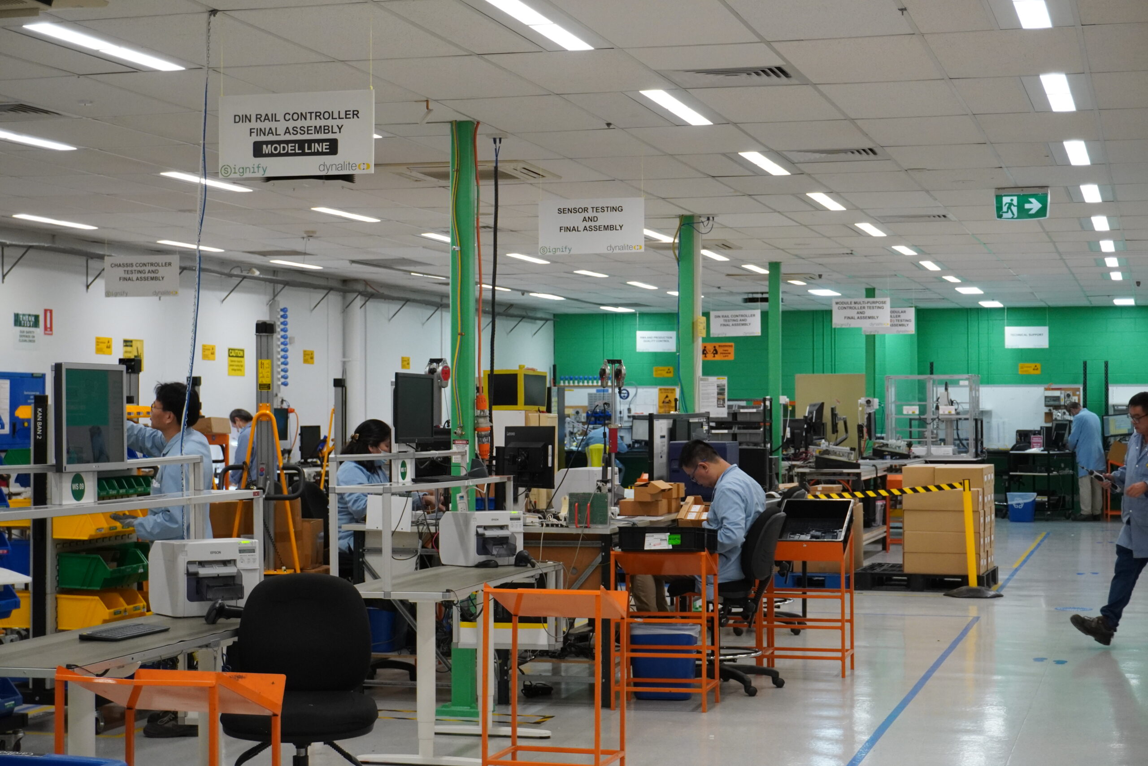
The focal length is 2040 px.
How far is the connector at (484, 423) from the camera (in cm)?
1033.0
